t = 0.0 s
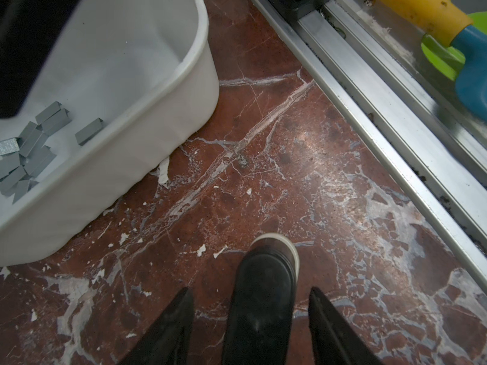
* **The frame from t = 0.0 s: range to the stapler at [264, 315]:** 9 cm
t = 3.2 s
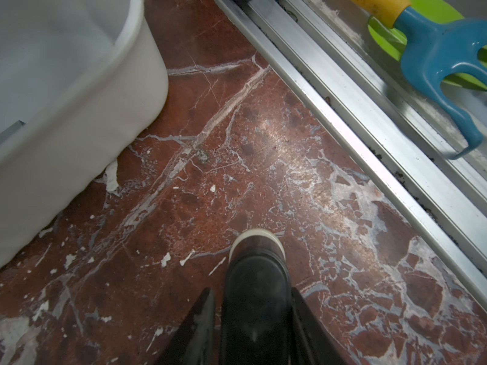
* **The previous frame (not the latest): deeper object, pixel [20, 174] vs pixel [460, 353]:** pixel [20, 174]
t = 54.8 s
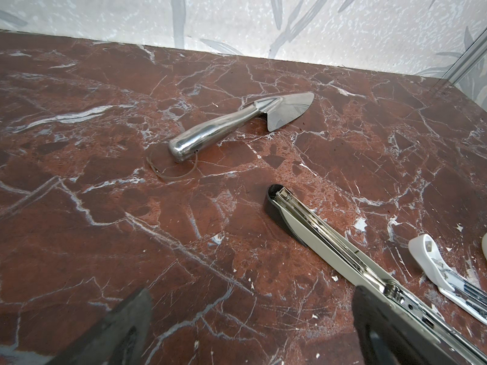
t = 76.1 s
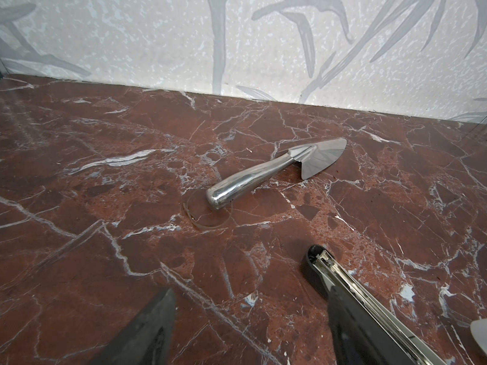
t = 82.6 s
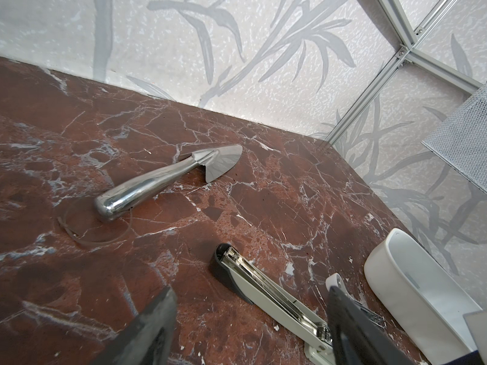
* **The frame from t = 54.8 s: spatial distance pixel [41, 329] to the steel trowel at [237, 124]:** 25 cm
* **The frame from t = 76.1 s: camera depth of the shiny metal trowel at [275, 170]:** 27 cm
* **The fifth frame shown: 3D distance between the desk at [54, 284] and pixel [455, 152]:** 84 cm
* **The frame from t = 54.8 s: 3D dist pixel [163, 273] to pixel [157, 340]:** 4 cm
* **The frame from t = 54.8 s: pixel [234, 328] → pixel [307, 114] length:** 31 cm
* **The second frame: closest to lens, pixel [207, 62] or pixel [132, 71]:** pixel [132, 71]
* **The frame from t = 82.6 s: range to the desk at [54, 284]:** 16 cm
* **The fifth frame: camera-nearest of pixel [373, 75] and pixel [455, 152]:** pixel [455, 152]
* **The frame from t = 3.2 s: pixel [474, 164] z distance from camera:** 14 cm
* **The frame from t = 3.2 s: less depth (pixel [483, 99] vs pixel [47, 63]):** pixel [483, 99]
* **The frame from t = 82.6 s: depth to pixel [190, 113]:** 43 cm
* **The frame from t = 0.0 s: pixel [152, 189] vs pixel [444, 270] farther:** pixel [152, 189]
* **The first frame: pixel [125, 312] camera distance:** 16 cm
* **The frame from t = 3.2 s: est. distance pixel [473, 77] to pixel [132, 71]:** 22 cm
